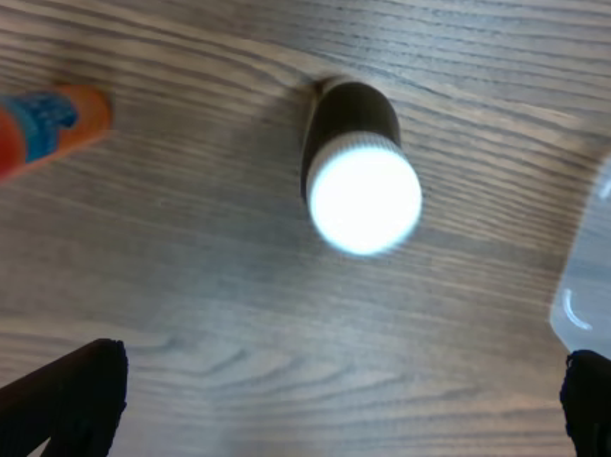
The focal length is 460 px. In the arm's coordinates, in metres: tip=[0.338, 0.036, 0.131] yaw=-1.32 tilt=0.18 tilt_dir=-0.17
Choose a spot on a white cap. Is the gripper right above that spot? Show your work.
White cap: at (364, 198)
Spot straight below the gripper: (322, 190)
Gap right in the picture ≈ 0.008 m
Gap up in the picture ≈ 0.027 m
Picture right, in the arm's axes = (cos(yaw), sin(yaw)) = (cos(-1.32), sin(-1.32)) = (0.248, -0.969)
Picture up, in the arm's axes = (-sin(yaw), cos(yaw)) = (0.969, 0.248)
Move = gap right × picture right + gap up × picture up = 0.008 × (0.248, -0.969) + 0.027 × (0.969, 0.248) = (0.028, -0.001) m
Target = tip + move = (0.338, 0.036) + (0.028, -0.001) = (0.366, 0.035) m
Length of the move = √(0.028² + (-0.001)²) = 0.028 m
Lined up (within 0.02 m)? 0.028 ≥ 0.02, so no
